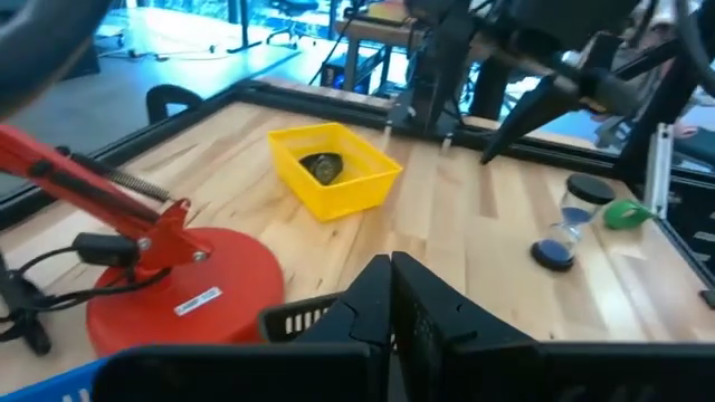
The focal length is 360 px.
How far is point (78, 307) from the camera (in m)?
0.285
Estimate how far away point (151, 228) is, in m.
0.246
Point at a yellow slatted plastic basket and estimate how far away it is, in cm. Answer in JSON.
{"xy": [359, 190], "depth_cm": 41.2}
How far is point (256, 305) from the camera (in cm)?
27.8
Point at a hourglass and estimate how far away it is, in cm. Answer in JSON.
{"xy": [589, 194], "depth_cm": 34.9}
